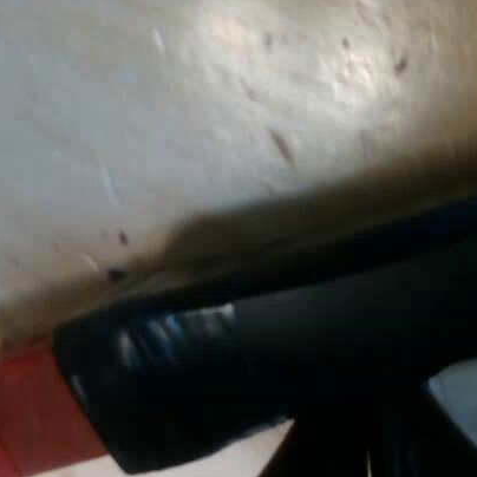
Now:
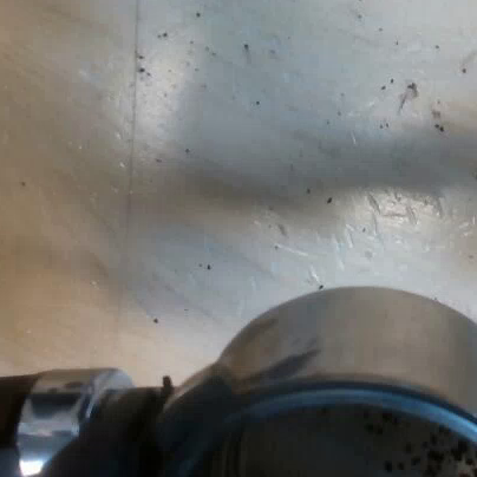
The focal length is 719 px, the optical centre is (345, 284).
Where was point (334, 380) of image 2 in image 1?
moved
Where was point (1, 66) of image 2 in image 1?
out of view
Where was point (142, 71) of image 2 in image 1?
out of view
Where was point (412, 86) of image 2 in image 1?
out of view
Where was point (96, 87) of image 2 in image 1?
out of view
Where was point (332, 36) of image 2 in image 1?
out of view
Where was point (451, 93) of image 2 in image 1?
out of view
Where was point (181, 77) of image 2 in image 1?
out of view
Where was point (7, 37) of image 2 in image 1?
out of view
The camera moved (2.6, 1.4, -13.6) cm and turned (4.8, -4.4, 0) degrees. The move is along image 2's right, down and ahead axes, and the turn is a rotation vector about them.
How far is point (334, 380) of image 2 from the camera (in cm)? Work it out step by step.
Match in image 1: it moved, so can't triangulate
Depth by eye ≈ 9.5 cm
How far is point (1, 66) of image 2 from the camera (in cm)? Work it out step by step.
Match in image 1: out of view, so can't triangulate
Depth by eye ≈ 26.1 cm
